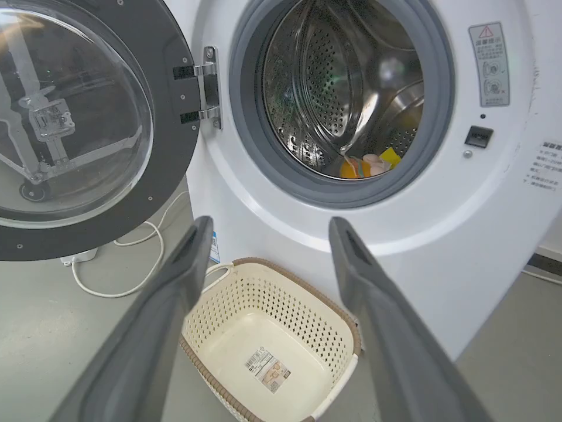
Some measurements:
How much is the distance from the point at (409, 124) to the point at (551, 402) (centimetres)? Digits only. 63.7
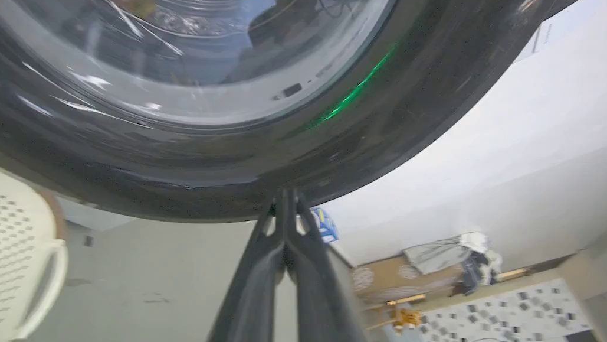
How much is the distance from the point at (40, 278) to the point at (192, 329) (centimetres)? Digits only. 39.8
